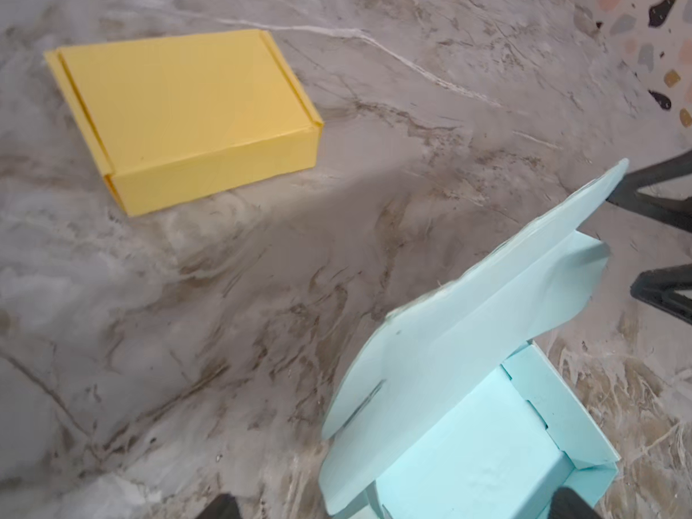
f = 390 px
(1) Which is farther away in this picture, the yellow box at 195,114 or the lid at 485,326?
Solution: the yellow box
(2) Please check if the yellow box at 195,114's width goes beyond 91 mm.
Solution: yes
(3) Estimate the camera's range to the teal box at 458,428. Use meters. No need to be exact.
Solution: 0.29 m
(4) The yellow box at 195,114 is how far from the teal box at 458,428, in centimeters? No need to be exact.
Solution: 29 cm
